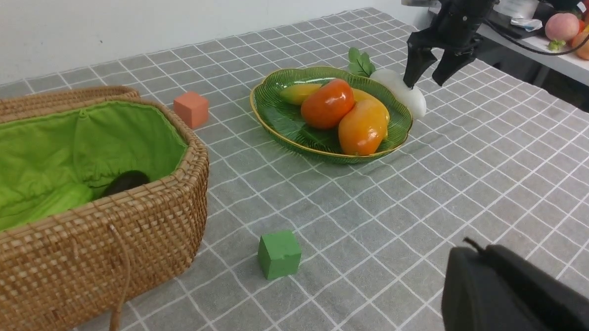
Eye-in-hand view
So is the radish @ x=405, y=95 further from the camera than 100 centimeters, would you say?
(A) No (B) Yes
A
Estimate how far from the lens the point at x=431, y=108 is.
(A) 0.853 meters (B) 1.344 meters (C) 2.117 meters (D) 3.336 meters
A
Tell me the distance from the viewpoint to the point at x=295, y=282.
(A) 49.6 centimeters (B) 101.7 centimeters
A
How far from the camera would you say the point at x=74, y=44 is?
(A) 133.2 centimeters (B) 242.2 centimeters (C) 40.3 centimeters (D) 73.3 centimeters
D
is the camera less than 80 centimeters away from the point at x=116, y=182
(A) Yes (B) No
A
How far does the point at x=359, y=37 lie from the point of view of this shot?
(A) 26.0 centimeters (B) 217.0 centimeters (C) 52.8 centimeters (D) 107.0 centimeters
D
